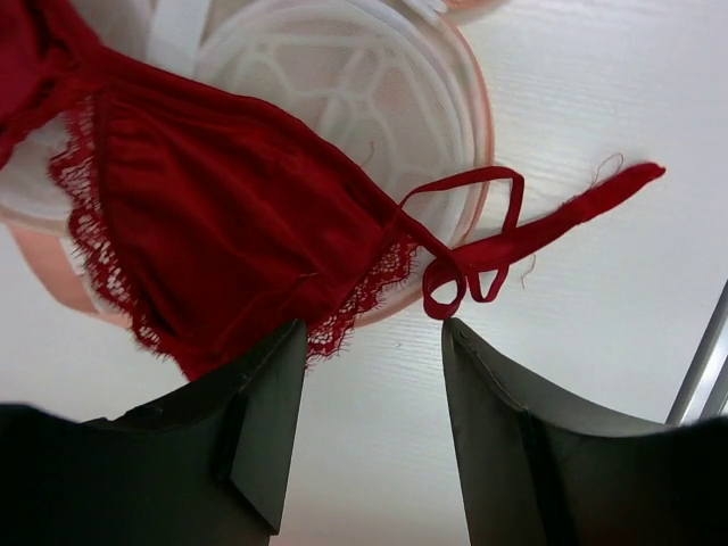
[INFO] depth at point 76,147 (inches): 8.0
[INFO] 3D distance between point 555,93 and point 598,355 (inches): 5.8
[INFO] depth to point 555,93 (inches): 8.6
[INFO] viewer distance to point 602,60 (inches): 8.3
[INFO] nearer the camera, point 147,72 or point 640,395: point 147,72
[INFO] depth at point 561,299 (inches): 9.8
[INFO] depth to point 598,355 (inches): 10.1
